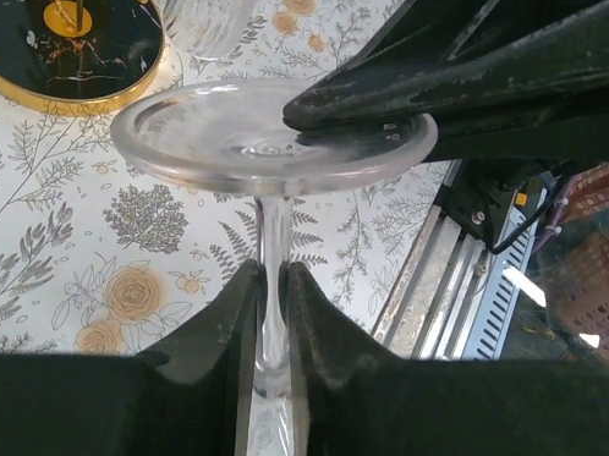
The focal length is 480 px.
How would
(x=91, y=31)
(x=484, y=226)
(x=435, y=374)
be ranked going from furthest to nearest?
(x=484, y=226) > (x=91, y=31) > (x=435, y=374)

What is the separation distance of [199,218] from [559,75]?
0.318 meters

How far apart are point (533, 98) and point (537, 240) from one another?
1.639ft

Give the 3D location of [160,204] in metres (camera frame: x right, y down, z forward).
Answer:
(-0.115, -0.019, 0.373)

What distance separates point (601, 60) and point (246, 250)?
0.321 m

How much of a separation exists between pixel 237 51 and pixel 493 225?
0.324 m

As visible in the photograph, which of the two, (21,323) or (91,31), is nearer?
(21,323)

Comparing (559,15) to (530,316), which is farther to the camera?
(530,316)

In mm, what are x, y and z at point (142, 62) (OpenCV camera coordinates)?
(-134, -137, 381)

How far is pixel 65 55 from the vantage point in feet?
1.159

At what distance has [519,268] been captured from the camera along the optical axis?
52.7cm

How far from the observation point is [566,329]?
85.3 cm

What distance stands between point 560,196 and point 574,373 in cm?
61.3

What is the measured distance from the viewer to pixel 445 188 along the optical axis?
1.701 ft

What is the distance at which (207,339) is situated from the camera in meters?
0.085

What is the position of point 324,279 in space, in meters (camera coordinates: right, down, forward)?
(0.017, 0.044, 0.419)

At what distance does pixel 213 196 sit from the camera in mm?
396

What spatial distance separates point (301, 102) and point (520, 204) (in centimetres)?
52.4

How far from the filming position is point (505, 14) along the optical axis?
0.118 metres

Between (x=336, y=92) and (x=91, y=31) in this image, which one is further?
(x=91, y=31)

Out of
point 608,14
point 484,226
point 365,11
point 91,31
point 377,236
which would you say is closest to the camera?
point 608,14

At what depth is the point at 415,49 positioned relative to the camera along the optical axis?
0.408 ft

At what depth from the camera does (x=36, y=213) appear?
0.330 m
